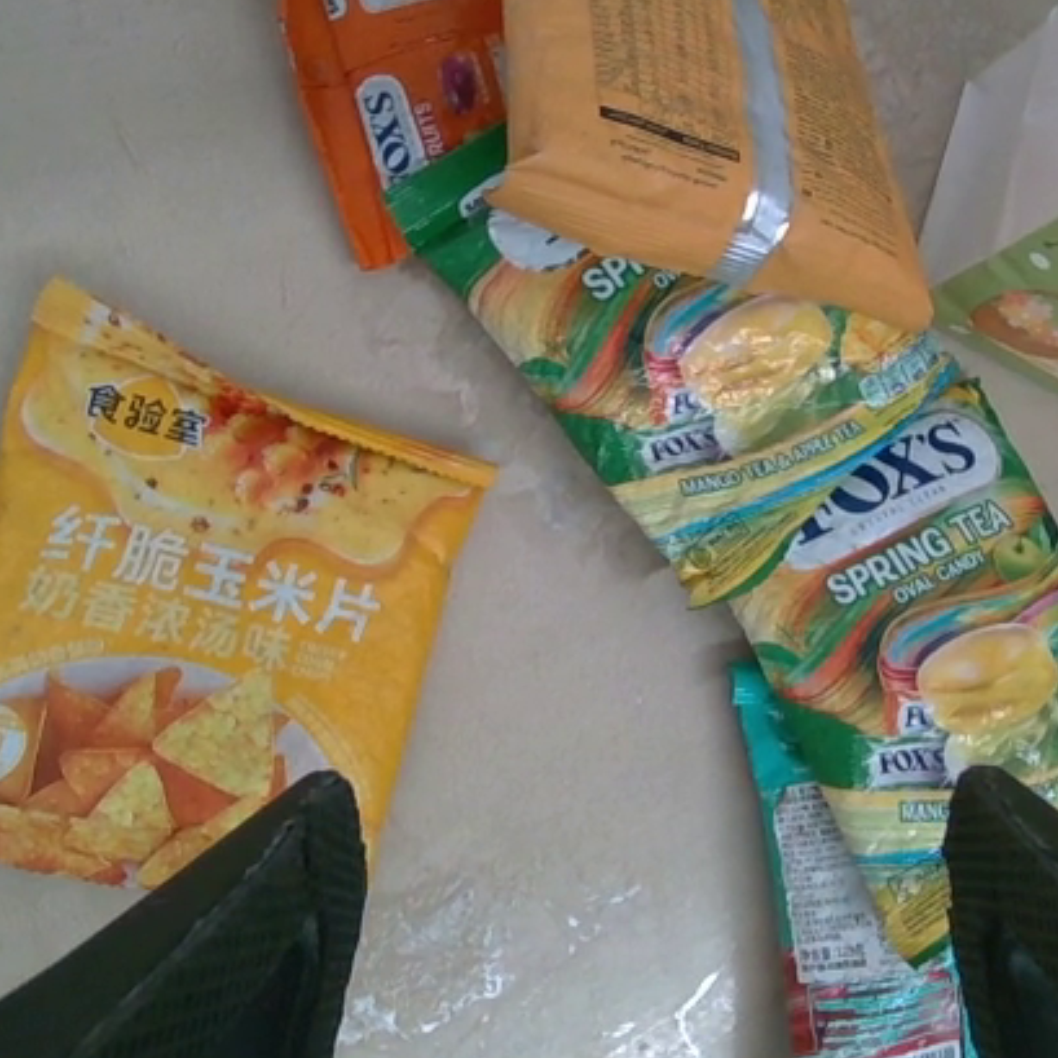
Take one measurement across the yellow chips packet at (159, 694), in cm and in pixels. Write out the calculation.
Physical size ≈ 13.8 cm
Opposite edges: (90, 878), (273, 397)
Size in the image = √((273 − 90)² + (878 − 397)²) = 515 px
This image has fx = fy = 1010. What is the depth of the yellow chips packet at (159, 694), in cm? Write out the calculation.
Distance = focal length × physical size / size in the image = 1010 × 13.8 / 515 = 27.1 cm
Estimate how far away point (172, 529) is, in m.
0.279
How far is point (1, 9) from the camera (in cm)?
30.2
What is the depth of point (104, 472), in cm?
27.5
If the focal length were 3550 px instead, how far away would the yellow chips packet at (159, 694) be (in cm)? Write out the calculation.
Distance = focal length × physical size / size in the image = 3550 × 13.8 / 515 = 95.1 cm
